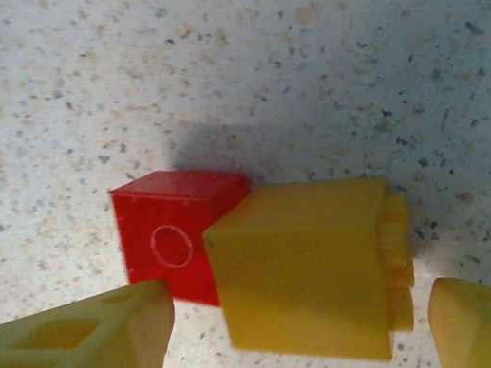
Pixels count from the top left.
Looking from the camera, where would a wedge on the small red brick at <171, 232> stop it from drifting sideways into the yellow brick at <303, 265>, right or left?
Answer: Right
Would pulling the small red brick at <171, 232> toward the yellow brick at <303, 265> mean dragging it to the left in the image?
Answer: No
